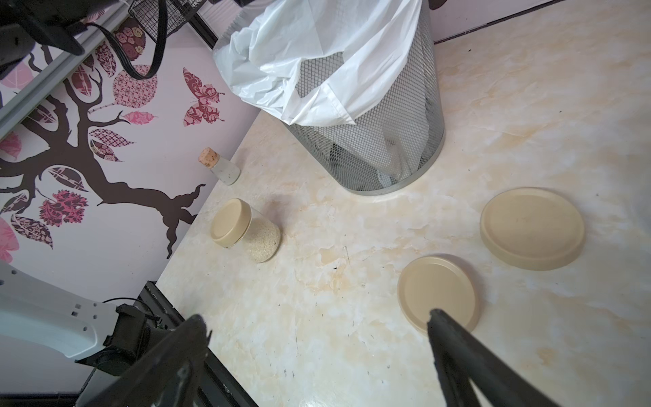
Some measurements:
Sliding the camera sideways to get the round beige lid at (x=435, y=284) out of the shot quickest, which way should it move, right or left?
Answer: left
Suppose the round beige lid is centered in the frame; which way should the camera turn to center the jar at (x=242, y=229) instead, left or right?
Answer: left
After exchanging the positions of the jar and the round beige lid, would the camera see the round beige lid as the more distant of the two?
Answer: yes
Would `dist(the round beige lid) > dist(the jar)` evaluate to true, with dist measured from the camera?
Answer: no
